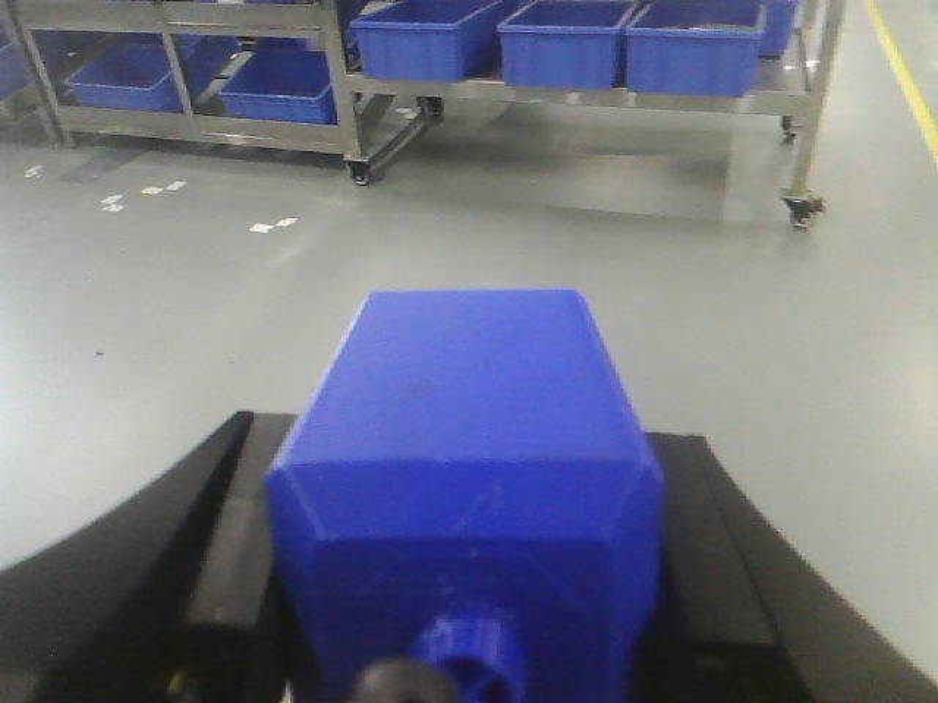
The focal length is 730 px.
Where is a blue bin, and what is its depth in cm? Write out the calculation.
Location: (559, 43)
Edge pixels: (501, 44), (622, 44)
Apparent size = 622 − 501 = 121 px
Real size ≈ 33.2 cm
Depth = focal length × real size ÷ apparent size = 730 × 33.2 ÷ 121 = 200.3 cm
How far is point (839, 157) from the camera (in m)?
2.456
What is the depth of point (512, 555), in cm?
7.7
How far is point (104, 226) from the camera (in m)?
2.389
